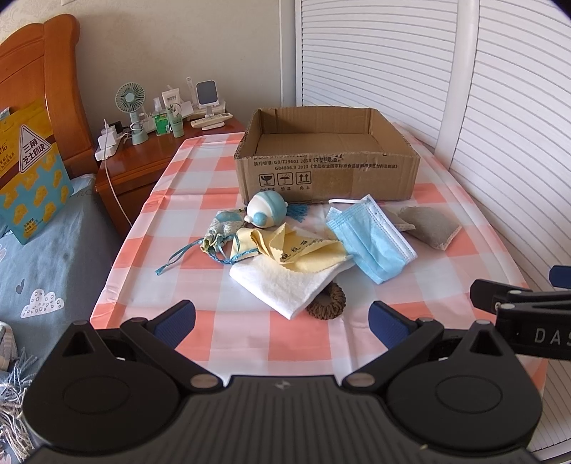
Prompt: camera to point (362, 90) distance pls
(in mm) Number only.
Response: 700

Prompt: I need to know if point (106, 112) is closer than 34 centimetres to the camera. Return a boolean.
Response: false

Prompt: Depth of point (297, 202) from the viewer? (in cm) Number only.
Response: 37.6

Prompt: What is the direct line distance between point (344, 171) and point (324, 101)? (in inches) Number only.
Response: 28.6

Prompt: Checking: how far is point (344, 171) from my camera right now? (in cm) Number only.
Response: 33.9

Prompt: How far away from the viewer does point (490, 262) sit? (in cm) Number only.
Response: 27.6

